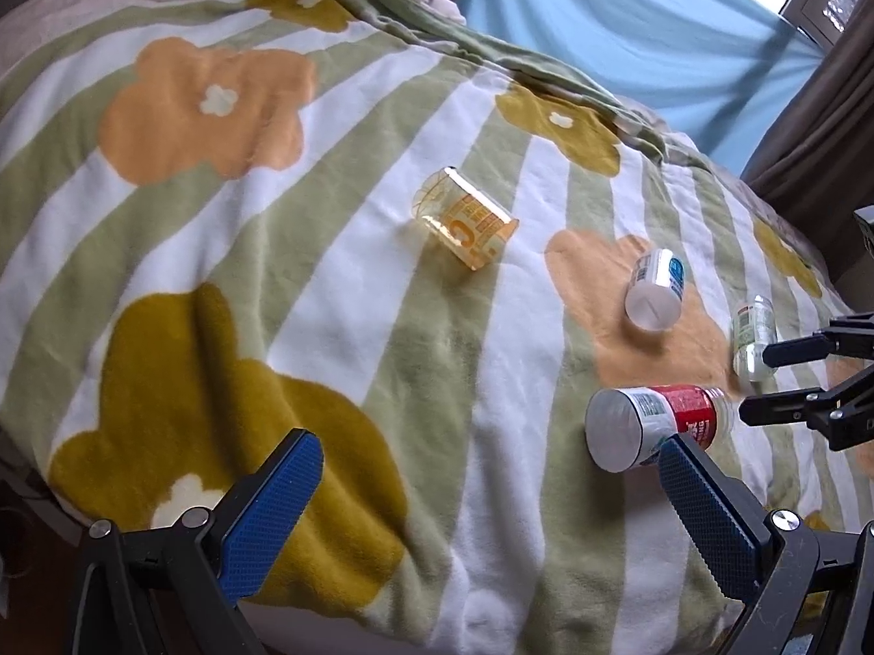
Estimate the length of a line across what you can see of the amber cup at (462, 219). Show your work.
Physical size ~ 5.6 cm
Endpoints: (441, 243), (485, 195)
Size in pixels = sqrt((485 - 441)**2 + (243 - 195)**2) = 65 px
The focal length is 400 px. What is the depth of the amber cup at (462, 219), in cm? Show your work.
Distance = focal length * physical size / size in pixels = 400 * 5.6 / 65 = 34.5 cm
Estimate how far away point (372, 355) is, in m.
0.256
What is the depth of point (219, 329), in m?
0.193
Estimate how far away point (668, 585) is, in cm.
23.9
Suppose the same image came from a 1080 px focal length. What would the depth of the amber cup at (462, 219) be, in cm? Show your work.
Distance = focal length * physical size / size in pixels = 1080 * 5.6 / 65 = 93.0 cm
